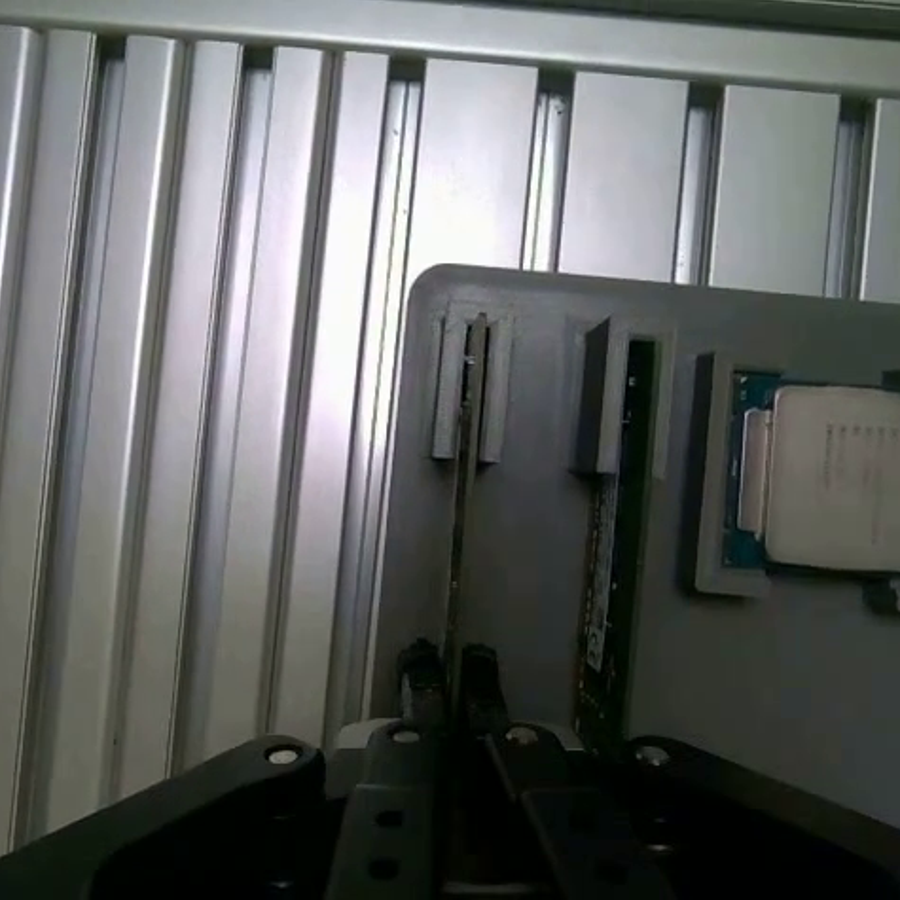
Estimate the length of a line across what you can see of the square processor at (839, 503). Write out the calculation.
Physical span ~ 4.3 cm
Endpoints: (834, 571), (849, 386)
Apparent span = sqrt((849 - 834)**2 + (571 - 386)**2) = 186 px
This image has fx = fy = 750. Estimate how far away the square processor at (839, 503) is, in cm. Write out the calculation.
Distance from the camera = focal length * physical span / apparent span = 750 * 4.3 / 186 = 17.3 cm
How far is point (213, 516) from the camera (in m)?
0.197
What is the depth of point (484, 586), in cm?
18.4
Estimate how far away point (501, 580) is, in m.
0.183
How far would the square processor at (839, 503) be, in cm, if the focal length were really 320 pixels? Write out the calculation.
Distance from the camera = focal length * physical span / apparent span = 320 * 4.3 / 186 = 7.4 cm
